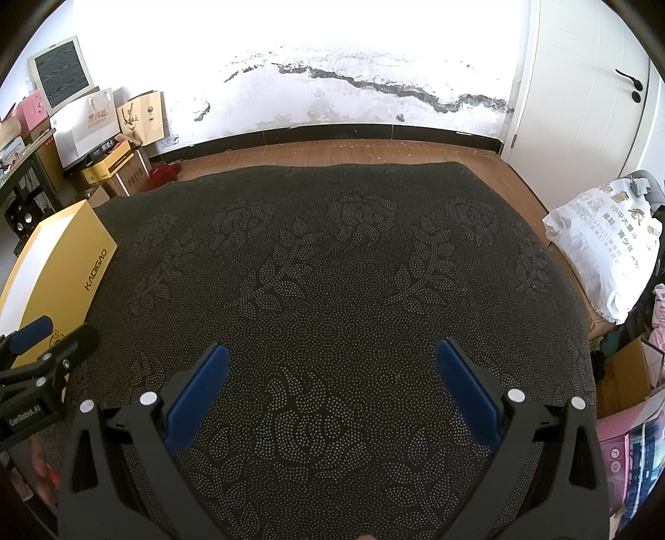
Prompt: Give me the depth of point column 546, row 189. Roughly is fine.
Response: 1024 mm

Prompt: Identify whichever of point column 264, row 307 and point column 288, row 459 lies farther from the camera.
Response: point column 264, row 307

Prompt: Point column 393, row 158 — depth? Roughly is fine.
Response: 1293 mm

